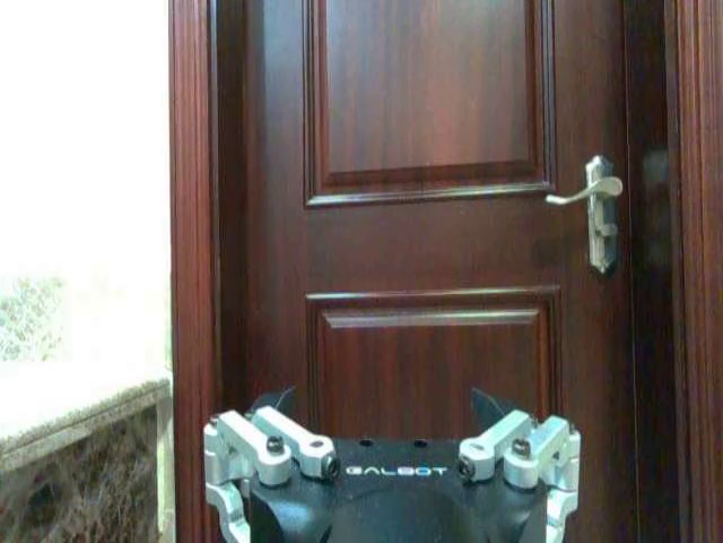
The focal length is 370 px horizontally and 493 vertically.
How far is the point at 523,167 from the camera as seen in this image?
2.155 ft

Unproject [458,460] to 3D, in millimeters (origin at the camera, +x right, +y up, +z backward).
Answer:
(32, -49, -131)

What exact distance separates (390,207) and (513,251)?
229 mm

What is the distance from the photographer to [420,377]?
0.675 meters

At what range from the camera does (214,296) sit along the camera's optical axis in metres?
0.604

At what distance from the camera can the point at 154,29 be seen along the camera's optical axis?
640mm

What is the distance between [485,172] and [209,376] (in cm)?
54.4

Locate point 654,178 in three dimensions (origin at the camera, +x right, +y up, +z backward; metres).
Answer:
(0.444, 0.114, -0.569)

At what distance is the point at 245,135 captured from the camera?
0.700m

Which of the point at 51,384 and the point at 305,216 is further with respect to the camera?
the point at 305,216

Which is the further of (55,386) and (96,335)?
(96,335)

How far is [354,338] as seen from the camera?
27.08 inches

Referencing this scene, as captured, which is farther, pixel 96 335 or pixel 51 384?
pixel 96 335

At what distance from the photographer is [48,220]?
64.9 centimetres

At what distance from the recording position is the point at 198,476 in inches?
23.59

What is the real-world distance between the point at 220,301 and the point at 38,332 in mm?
325

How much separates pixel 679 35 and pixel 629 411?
1.454ft

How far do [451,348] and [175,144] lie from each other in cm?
54.3

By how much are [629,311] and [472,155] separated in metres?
0.334

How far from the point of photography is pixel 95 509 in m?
0.481

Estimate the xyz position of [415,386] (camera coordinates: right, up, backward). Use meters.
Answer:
(0.086, -0.152, -0.676)
